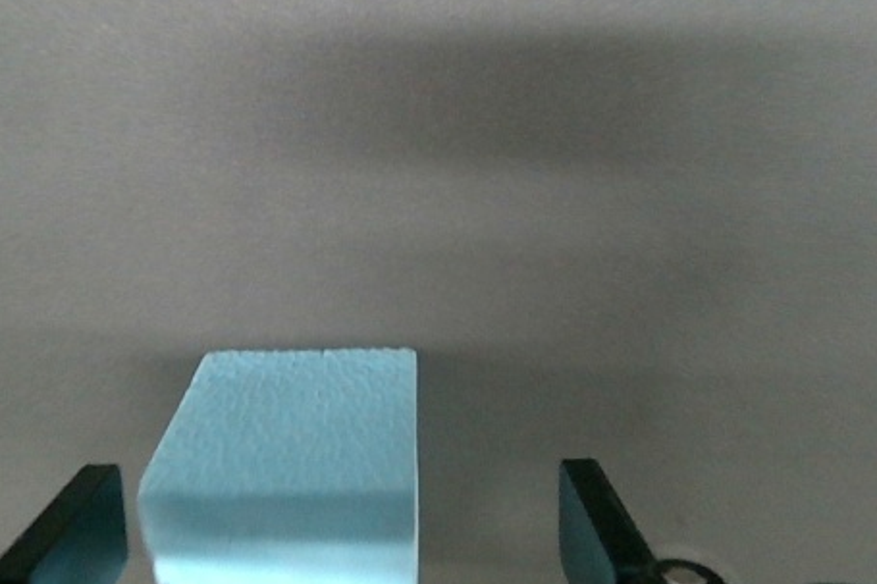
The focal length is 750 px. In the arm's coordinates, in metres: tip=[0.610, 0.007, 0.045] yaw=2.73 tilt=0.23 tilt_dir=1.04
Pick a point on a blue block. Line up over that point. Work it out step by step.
Blue block: pixel (284, 500)
Where the gripper would land: (344, 510)
Gap right in the image ≈ -0.010 m
Gap up in the image ≈ 0.015 m
Image right, in the arm's axes = (cos(yaw), sin(yaw)) = (cos(2.73), sin(2.73)) = (-0.916, 0.400)
Image up, in the arm's axes = (-sin(yaw), cos(yaw)) = (-0.400, -0.916)
Move = gap right × image right + gap up × image up = -0.010 × (-0.916, 0.400) + 0.015 × (-0.400, -0.916) = (0.003, -0.018) m
Target = tip + move = (0.610, 0.007) + (0.003, -0.018) = (0.613, -0.011) m
Length of the move = √(0.003² + (-0.018)²) = 0.018 m
Lined up to begin with (within 0.02 m)? 0.018 < 0.02, so yes
